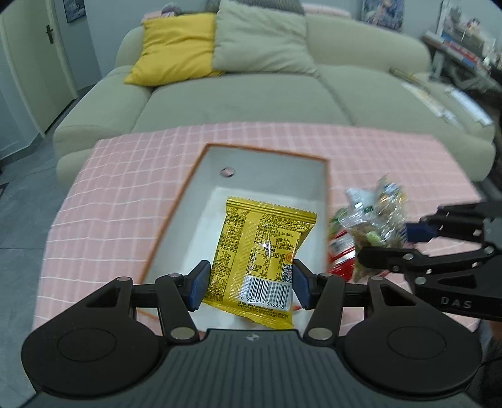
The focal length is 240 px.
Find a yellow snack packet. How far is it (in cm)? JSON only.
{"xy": [260, 251], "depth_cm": 14.7}
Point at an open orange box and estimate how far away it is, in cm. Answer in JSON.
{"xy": [250, 151], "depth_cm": 38.5}
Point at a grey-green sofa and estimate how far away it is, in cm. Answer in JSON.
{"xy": [238, 93], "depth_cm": 71.9}
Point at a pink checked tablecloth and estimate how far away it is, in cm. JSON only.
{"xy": [125, 175], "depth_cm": 50.3}
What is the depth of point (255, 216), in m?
0.159
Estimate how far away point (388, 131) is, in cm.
61.3
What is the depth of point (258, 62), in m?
0.791
